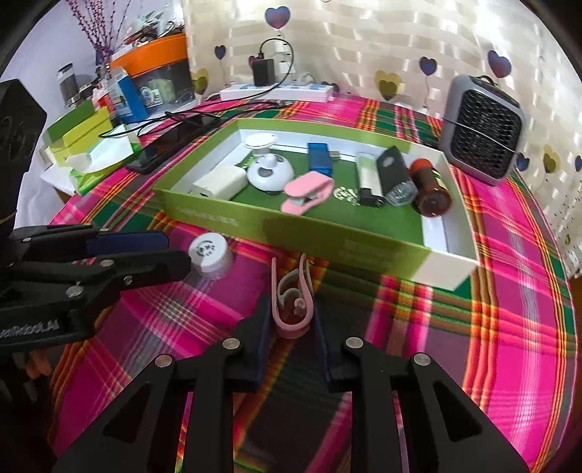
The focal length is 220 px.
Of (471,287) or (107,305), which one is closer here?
(107,305)

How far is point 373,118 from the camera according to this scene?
326 mm

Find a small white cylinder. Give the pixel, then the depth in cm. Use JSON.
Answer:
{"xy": [210, 255], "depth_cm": 13.2}

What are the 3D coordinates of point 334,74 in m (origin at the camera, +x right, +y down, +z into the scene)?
(0.103, -0.390, 0.401)

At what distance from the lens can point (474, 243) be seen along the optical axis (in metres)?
0.11

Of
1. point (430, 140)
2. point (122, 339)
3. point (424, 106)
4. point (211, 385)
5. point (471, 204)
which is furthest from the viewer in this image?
point (424, 106)

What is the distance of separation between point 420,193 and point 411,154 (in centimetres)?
7.0

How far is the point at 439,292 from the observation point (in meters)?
0.12

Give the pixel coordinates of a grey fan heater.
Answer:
(484, 127)

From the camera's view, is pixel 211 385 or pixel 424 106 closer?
pixel 211 385

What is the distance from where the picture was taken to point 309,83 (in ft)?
1.38

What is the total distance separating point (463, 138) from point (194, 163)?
12.15 inches

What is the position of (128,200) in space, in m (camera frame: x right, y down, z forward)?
(-0.185, -0.050, 0.206)

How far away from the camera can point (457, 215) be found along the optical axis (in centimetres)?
13.7

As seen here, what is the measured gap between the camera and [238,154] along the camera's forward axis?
0.24 meters

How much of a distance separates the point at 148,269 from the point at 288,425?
0.343ft

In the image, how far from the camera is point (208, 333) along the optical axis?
11.8 cm

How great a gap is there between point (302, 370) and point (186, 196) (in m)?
0.13

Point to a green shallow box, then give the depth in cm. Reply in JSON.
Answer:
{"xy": [327, 237], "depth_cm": 12.7}

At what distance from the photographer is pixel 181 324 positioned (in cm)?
12.1
